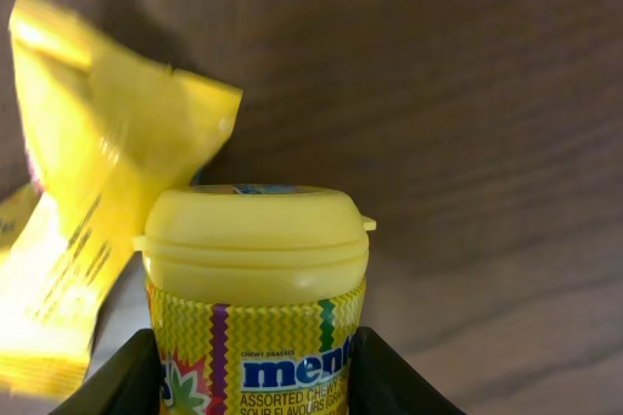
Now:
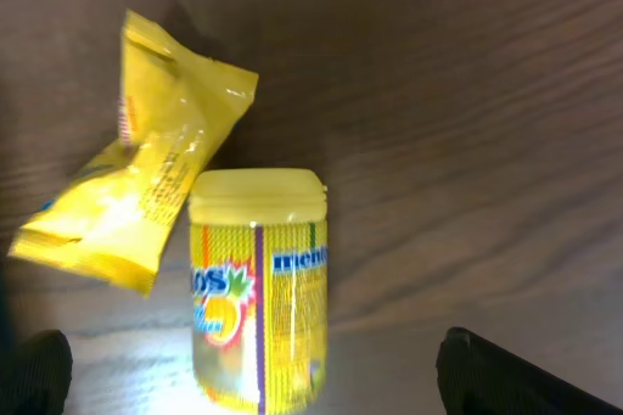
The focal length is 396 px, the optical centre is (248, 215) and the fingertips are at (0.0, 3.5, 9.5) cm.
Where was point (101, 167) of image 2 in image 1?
out of view
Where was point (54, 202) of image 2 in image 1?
out of view
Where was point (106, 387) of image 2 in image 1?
out of view
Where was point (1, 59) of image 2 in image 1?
out of view
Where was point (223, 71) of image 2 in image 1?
[180, 87]
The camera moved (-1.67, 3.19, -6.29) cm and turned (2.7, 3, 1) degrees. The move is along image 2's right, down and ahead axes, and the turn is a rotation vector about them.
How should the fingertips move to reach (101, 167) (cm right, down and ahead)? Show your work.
Match in image 1: out of view, so can't triangulate
Depth ≈ 17.4 cm
Right of the camera = (x - centre x) × depth / focal length = (101 - 248) × 17.4 / 396 = -6.5 cm
Down from the camera = (y - centre y) × depth / focal length = (167 - 215) × 17.4 / 396 = -2.1 cm
From the fingertips = (right, down, depth) - fingertips = (-6.5, -2.1, 17.4) - (0.0, 3.5, 9.5) = (-6.5, -5.6, 7.9) cm
Between the fingers? no
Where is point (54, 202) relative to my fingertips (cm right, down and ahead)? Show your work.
Match in image 1: out of view, so can't triangulate
Depth ≈ 16.4 cm
Right of the camera = (x - centre x) × depth / focal length = (54 - 248) × 16.4 / 396 = -8.0 cm
Down from the camera = (y - centre y) × depth / focal length = (202 - 215) × 16.4 / 396 = -0.5 cm
From the fingertips = (right, down, depth) - fingertips = (-8.0, -0.5, 16.4) - (0.0, 3.5, 9.5) = (-8.0, -4.0, 6.9) cm
Between the fingers? no
